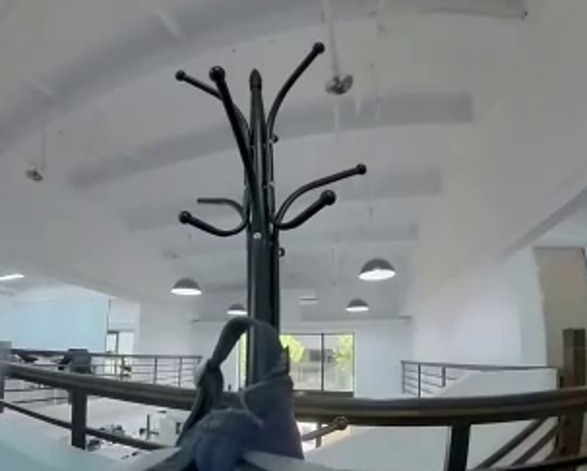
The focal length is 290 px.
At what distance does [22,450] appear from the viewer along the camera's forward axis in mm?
567

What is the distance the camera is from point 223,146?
3.859 m

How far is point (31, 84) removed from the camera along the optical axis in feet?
7.165

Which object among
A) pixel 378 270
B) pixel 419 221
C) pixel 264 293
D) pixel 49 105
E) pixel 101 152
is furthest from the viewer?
pixel 419 221

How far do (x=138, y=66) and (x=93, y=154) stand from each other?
1636 mm

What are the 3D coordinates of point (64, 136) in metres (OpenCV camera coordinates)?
(-2.730, -1.425, 2.975)

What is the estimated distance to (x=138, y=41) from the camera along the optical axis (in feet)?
7.449

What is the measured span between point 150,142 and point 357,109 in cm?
255.3

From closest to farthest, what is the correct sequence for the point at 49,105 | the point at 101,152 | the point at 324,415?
the point at 324,415
the point at 49,105
the point at 101,152

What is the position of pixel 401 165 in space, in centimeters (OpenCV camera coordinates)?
(155.1, -100.6, 437.0)

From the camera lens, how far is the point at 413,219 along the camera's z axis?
5.398 meters

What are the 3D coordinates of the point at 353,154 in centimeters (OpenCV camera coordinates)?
(81.8, -109.1, 413.4)

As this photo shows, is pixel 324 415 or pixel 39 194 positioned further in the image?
pixel 39 194

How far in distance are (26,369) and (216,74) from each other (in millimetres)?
1433

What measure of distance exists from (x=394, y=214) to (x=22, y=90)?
549.2 cm

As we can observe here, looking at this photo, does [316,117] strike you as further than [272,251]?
Yes

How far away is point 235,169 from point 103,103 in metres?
2.007

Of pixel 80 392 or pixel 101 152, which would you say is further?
pixel 101 152

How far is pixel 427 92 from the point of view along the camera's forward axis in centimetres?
326.3

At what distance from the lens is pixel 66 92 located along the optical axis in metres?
2.450

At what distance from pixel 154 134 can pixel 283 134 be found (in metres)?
1.614

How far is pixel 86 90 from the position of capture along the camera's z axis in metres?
2.520

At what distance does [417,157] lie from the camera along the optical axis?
4.218 m
